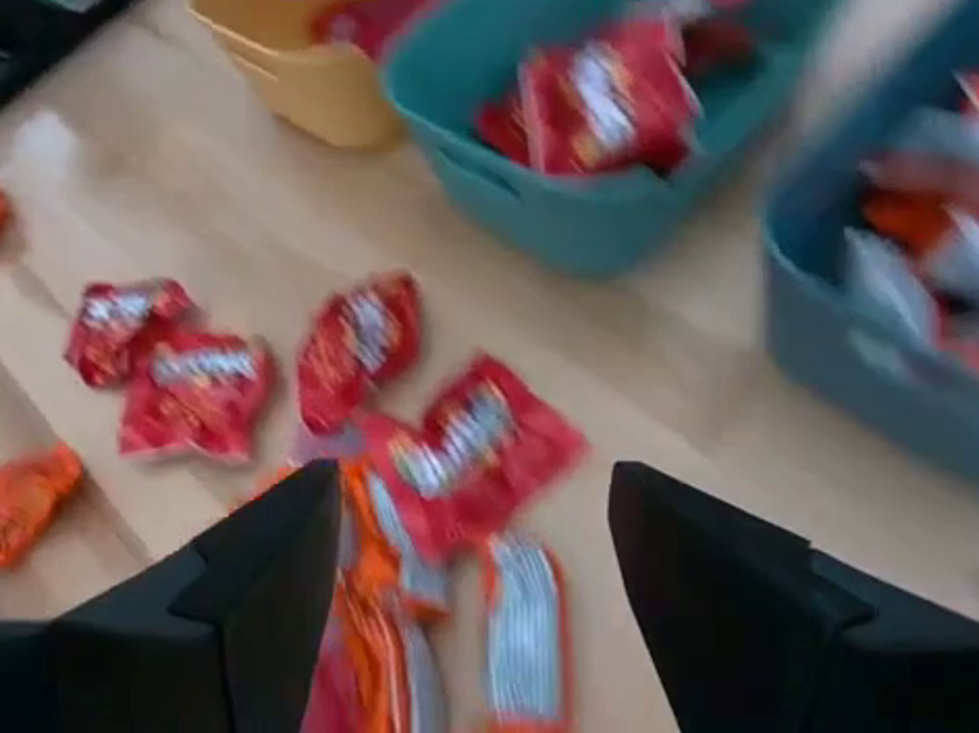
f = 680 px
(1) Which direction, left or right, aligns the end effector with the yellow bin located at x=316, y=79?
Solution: left
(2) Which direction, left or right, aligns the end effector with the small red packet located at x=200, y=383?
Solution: left
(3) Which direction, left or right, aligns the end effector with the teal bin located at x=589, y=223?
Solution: right
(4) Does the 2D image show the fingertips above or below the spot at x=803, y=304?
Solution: below
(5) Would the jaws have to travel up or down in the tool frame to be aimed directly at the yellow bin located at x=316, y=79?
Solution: up
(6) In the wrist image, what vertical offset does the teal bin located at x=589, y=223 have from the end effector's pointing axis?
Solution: up 0.013m
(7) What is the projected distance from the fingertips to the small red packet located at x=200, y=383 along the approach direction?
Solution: about 0.208m
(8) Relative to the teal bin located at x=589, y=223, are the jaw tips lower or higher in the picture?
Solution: lower
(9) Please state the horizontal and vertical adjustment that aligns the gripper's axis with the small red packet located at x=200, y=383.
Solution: left 0.115m; down 0.070m
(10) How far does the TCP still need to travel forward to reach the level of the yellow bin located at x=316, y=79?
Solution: about 0.274m
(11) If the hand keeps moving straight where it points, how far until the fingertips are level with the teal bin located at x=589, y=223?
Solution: about 0.176m
